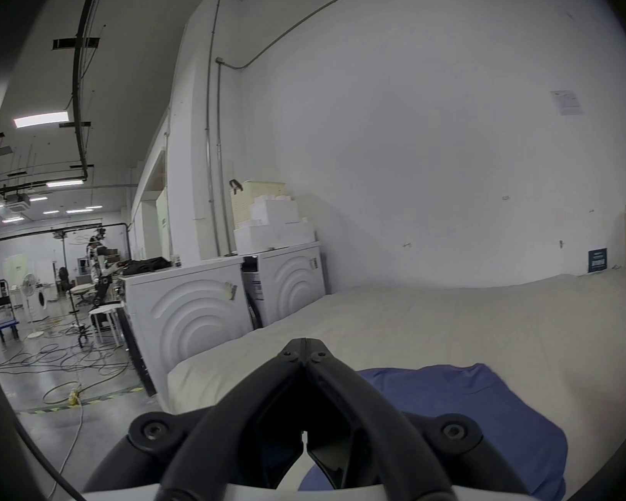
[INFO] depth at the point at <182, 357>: 73 cm
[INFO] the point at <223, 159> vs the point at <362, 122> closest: the point at <362, 122>
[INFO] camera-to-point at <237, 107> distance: 204 cm
